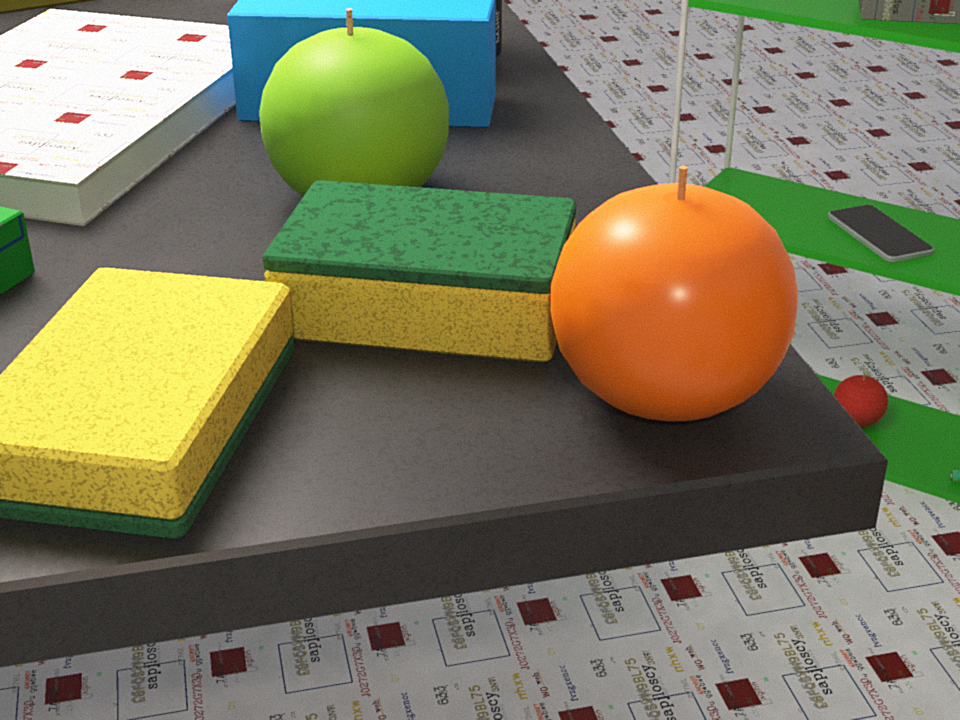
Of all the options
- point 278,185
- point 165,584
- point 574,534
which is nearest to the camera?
point 165,584

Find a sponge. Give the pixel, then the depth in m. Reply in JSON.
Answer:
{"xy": [138, 399], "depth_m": 0.398}

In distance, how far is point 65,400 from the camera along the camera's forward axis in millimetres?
398

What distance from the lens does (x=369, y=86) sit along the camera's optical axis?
52.3cm

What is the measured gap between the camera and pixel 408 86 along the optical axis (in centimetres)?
53.0

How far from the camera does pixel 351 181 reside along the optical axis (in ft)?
1.751

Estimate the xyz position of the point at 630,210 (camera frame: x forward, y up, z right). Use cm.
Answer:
(40.8, 4.4, 4.5)

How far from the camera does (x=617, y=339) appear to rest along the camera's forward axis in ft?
1.306

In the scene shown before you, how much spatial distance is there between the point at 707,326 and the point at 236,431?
0.146m

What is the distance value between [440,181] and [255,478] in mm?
221

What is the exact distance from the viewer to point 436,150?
0.547 m

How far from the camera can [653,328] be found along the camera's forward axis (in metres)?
0.393

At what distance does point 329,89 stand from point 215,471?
18.1cm

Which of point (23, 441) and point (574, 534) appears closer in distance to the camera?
point (23, 441)

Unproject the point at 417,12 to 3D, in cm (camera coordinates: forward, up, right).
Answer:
(62.4, 15.8, -2.8)

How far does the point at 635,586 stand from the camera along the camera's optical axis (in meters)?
1.603

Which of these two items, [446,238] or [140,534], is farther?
[446,238]

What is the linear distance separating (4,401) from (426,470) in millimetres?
124
